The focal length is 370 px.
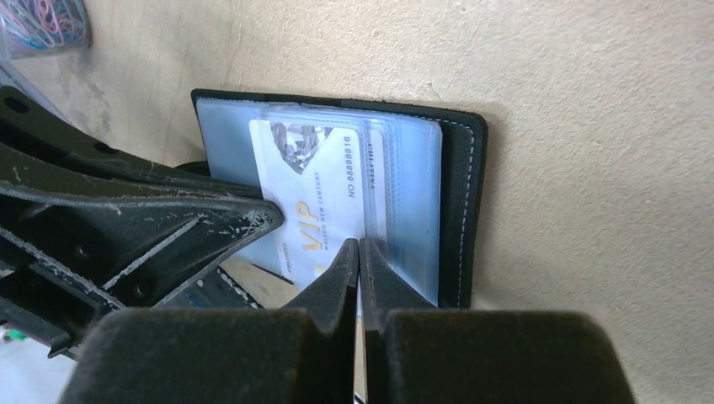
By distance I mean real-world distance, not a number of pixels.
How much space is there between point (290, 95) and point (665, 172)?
0.132 m

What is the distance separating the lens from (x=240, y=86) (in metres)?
0.175

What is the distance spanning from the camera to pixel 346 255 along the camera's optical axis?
121 millimetres

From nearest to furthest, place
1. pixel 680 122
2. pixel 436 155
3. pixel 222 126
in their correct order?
1. pixel 680 122
2. pixel 436 155
3. pixel 222 126

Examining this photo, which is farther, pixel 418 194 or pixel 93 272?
pixel 93 272

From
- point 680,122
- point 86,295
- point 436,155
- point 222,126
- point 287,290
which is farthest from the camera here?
point 287,290

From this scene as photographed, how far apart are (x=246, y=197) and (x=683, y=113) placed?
0.154m

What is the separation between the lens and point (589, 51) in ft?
0.298

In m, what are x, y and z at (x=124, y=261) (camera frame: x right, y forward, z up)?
(-0.105, 0.159, -0.023)

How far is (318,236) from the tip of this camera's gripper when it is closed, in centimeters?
2.3

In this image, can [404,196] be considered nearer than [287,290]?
Yes

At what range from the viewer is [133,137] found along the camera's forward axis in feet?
0.879

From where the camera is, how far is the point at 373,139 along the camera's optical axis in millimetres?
128

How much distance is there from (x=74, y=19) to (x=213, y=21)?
0.138 meters

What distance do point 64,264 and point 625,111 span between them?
0.196 m

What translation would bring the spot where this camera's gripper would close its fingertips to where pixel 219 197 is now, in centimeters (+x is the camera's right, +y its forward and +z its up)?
(-6.2, 1.0, 2.0)

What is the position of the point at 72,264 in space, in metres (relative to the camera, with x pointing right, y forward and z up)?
(-0.117, 0.145, -0.023)

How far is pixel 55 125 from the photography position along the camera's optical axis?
0.152m

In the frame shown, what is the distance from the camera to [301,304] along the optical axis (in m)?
0.082

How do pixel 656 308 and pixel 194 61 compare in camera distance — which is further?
pixel 194 61

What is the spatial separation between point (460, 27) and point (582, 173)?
0.055m

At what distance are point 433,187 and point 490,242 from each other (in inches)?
1.14

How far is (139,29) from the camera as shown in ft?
0.682

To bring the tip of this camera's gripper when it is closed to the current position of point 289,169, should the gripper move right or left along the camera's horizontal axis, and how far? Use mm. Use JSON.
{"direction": "left", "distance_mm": 30}

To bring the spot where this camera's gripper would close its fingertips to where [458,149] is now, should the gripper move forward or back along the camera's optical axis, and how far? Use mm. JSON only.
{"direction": "back", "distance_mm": 34}

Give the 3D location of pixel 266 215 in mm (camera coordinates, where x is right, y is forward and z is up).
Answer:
(-44, 167, -3)

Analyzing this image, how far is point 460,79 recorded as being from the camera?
113mm
